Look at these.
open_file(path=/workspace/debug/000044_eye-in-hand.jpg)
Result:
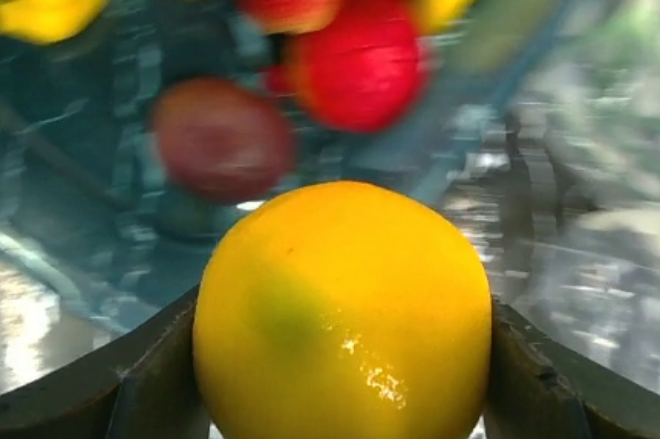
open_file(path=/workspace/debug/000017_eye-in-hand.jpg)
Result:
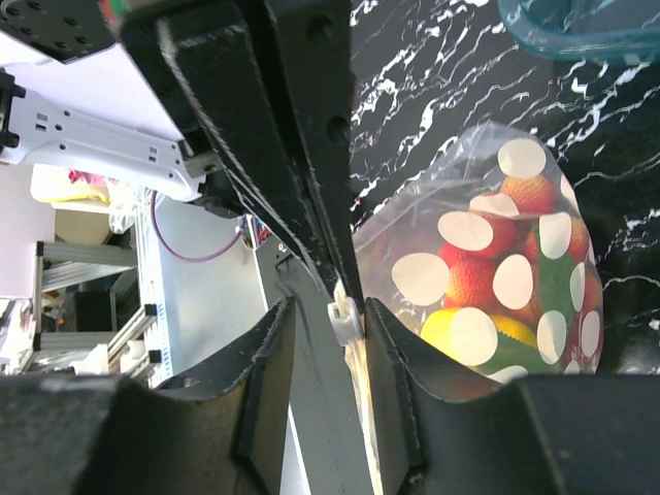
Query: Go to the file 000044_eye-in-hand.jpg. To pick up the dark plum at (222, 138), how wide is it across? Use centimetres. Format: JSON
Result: {"value_cm": 6.5}
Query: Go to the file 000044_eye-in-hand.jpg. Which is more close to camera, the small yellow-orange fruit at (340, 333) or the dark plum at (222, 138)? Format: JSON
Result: {"value": "small yellow-orange fruit"}
